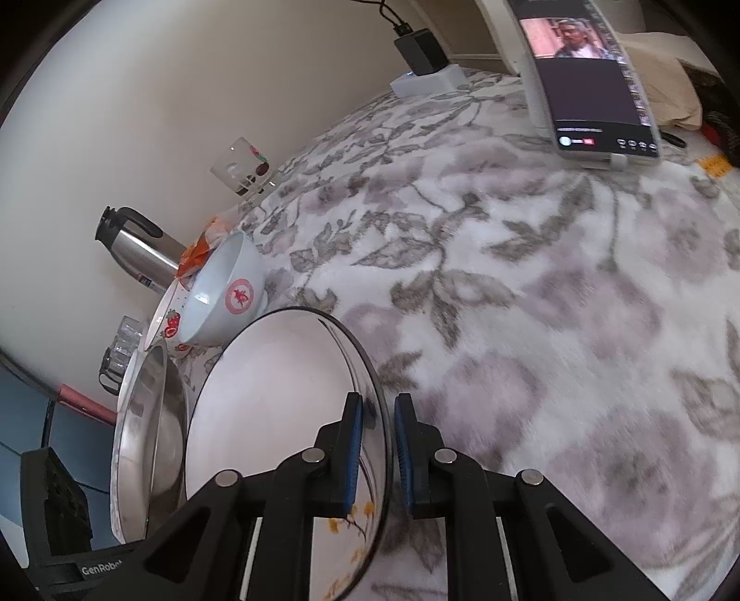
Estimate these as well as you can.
Operator: State how much farther from the camera the strawberry-patterned bowl seen at <169, 319> is than the pale bowl seen at <229, 296>. I need it in cm.
Robot: 9.1 cm
Operator: Along the viewing direction, how far away is the grey floral tablecloth seen at <532, 324> (cm)?
Robot: 10.7 cm
Operator: Estimate the camera's range to the spot at <261, 495>. I need it in cm.
Robot: 6.4 cm
Operator: So how far away from us is the spot at <537, 401> in this picture (cm)?
Robot: 9.3 cm
Operator: From where the camera stands, is the spot at <427, 438> or the spot at <187, 312> closer?
Robot: the spot at <427, 438>
Operator: Could you estimate how far the spot at <433, 128> is from the camera (cm)?
Robot: 22.8 cm
Operator: The spot at <316, 455> is how far from the camera (cm)?
Robot: 7.6 cm
